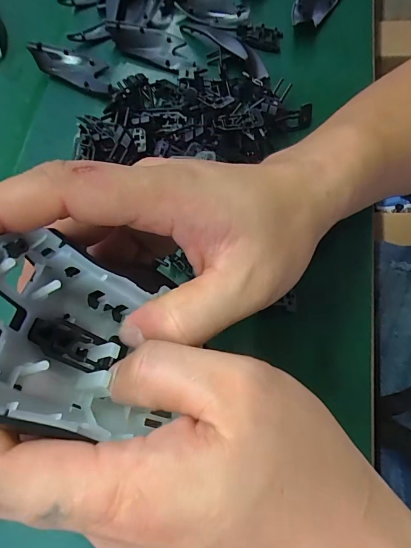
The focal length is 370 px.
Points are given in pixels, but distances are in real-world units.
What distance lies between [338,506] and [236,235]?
0.104 metres

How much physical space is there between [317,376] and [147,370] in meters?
0.178

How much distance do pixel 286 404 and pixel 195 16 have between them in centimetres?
37.0

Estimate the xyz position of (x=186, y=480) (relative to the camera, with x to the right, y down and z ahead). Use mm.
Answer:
(-6, 62, 111)

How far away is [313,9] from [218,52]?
0.109m

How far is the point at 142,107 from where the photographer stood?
12.53 inches

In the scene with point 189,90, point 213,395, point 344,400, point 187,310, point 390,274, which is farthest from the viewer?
point 390,274

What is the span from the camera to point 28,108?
33.7 centimetres

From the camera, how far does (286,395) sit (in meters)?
0.134

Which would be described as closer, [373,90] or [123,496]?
[123,496]

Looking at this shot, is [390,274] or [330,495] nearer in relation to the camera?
[330,495]

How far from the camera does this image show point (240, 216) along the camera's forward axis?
0.157m

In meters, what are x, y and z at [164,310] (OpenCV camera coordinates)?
(-0.017, 0.015, 0.153)

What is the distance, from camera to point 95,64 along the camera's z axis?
33.3 centimetres

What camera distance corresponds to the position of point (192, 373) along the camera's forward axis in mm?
135

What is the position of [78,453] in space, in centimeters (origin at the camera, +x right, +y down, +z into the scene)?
(-3.9, 5.5, 11.4)

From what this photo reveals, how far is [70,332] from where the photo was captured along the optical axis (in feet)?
0.529

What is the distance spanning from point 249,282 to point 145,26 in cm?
30.6

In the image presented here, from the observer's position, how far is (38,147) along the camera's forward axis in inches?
12.57

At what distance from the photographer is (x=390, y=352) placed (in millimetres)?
382

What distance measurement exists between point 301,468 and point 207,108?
28.0cm

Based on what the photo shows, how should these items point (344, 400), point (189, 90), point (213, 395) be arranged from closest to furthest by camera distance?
point (213, 395) → point (344, 400) → point (189, 90)

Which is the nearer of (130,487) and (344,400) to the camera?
(130,487)
